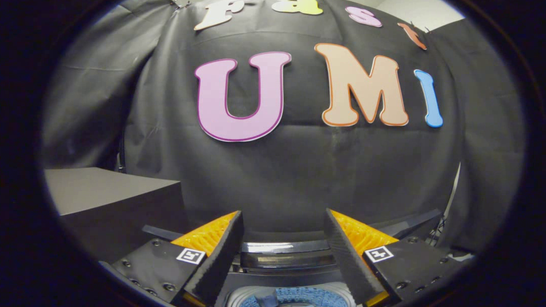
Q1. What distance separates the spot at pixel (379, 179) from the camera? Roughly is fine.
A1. Roughly 42 centimetres

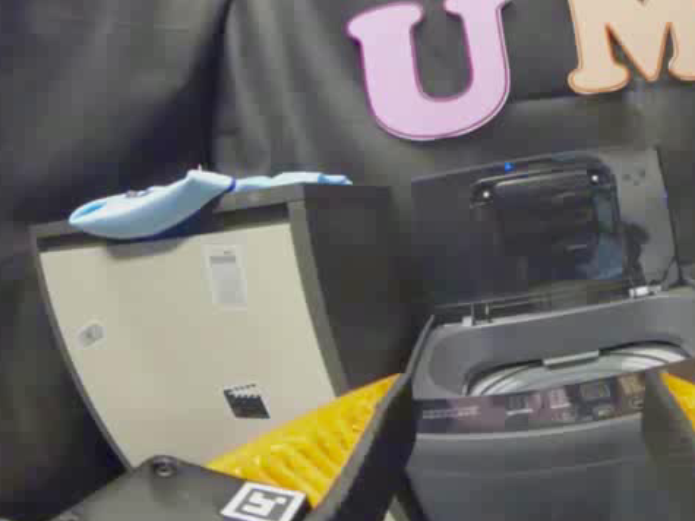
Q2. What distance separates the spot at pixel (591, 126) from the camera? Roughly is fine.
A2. Roughly 69 centimetres

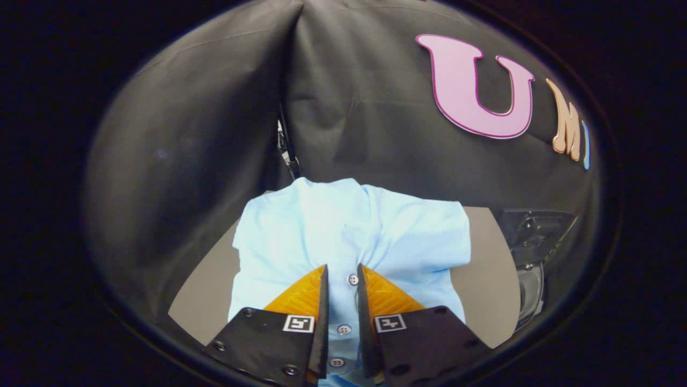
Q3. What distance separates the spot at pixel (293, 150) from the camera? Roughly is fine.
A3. Roughly 40 centimetres

